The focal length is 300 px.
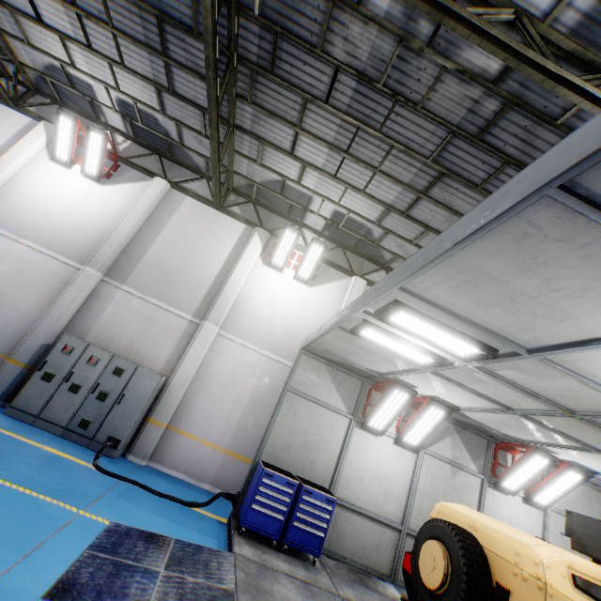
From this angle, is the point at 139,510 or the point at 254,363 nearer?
the point at 139,510

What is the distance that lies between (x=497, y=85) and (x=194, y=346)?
30.8 ft

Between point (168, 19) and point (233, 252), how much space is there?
6.02 metres

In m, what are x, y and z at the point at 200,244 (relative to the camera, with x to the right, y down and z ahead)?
(-3.45, -1.92, 10.35)

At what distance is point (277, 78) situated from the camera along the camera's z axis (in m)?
7.01

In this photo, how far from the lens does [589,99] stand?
172 inches

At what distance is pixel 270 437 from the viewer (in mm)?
7219

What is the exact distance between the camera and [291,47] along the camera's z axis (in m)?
6.39

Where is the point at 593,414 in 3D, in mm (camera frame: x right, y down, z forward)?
(4479, 1747, 4602)

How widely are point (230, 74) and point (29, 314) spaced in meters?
8.44

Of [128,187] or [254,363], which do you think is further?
[128,187]

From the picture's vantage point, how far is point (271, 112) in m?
7.91

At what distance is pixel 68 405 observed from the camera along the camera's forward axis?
7.55 m

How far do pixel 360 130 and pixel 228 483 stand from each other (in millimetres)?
9983

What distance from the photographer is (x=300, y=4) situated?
5.68 meters

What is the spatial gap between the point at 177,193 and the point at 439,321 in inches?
396

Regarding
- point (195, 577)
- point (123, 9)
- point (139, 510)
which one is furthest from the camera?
point (123, 9)

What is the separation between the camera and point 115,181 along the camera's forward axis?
10336 mm

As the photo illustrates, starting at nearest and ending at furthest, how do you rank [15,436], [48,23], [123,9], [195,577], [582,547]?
[195,577] < [582,547] < [15,436] < [123,9] < [48,23]

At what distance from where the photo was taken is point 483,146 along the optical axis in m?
6.57

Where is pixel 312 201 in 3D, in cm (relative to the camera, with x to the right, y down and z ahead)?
(40, -340, 1031)

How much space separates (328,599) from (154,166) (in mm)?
12773
